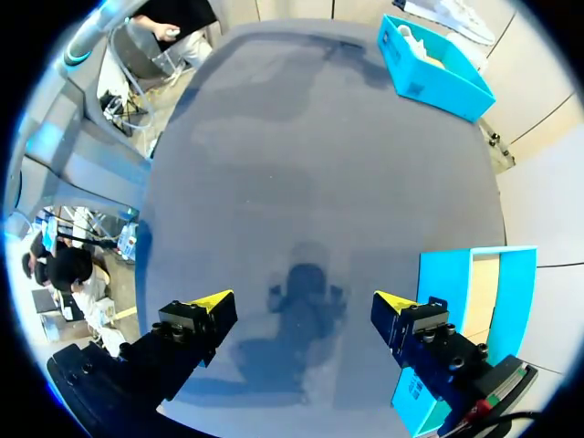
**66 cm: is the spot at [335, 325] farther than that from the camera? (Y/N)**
N

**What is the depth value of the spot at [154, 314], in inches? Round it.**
12

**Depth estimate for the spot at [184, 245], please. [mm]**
338

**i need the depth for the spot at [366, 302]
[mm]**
313

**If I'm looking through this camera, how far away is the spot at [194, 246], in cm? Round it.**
34

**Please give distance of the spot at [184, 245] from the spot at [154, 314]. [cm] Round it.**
20

